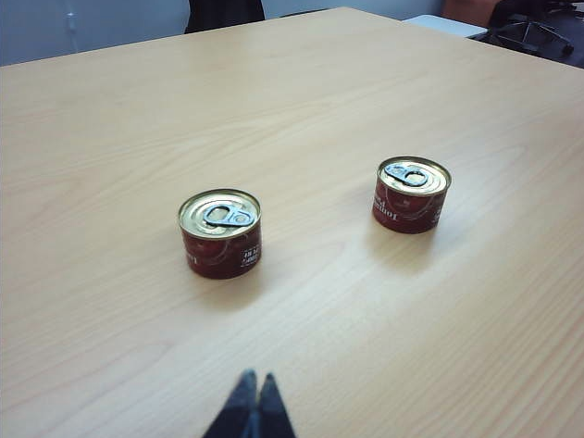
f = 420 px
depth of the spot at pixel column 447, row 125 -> Approx. 484 millimetres.
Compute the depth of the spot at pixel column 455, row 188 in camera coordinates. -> Approx. 382 millimetres.
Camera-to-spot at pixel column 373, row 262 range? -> Approx. 306 millimetres.
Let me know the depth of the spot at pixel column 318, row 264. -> Approx. 304 millimetres.
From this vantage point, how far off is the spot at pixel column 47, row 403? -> Approx. 223 millimetres.
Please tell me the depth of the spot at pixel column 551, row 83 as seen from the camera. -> Approx. 595 millimetres.
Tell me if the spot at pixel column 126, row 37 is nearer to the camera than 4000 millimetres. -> Yes.
